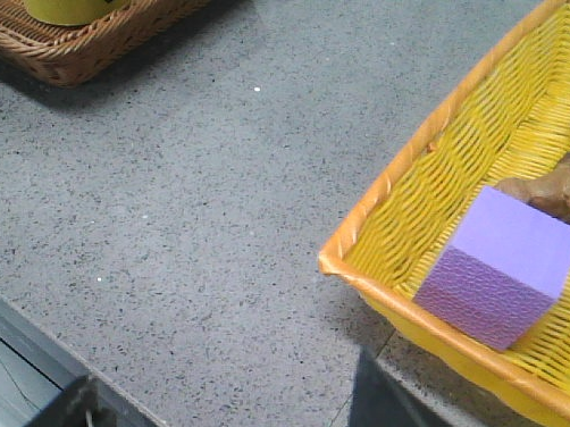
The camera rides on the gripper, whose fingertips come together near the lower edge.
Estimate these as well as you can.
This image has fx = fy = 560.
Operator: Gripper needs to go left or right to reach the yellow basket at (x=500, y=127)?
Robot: Right
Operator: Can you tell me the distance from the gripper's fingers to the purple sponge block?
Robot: 23.5 centimetres
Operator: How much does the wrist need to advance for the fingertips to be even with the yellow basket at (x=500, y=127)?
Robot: 35.5 centimetres
